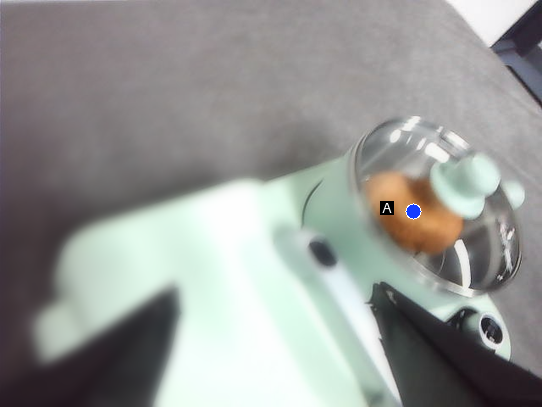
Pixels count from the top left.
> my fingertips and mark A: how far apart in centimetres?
19.7 cm.
